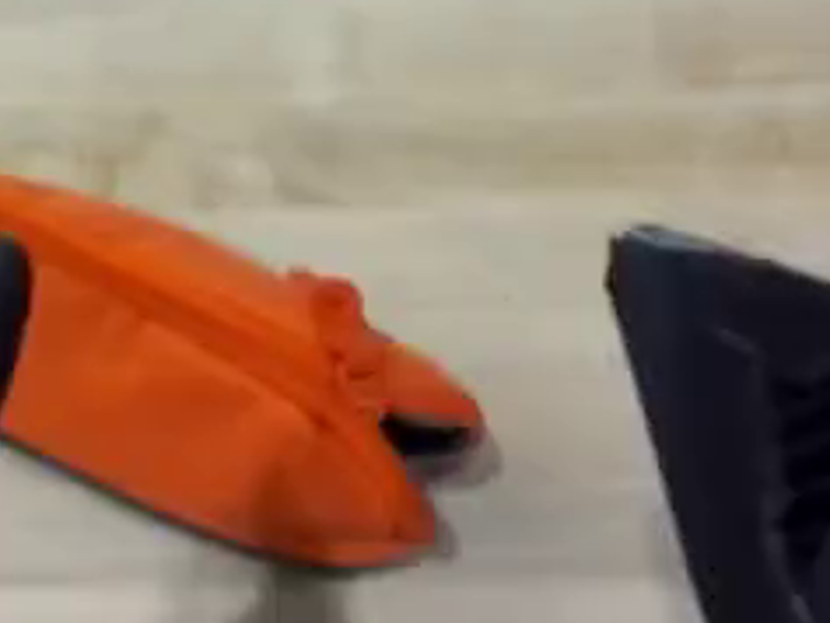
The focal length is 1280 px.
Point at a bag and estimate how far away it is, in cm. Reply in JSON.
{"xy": [138, 372], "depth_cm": 36.8}
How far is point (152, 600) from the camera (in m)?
0.410
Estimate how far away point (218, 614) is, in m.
0.408
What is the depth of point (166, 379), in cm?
36.5
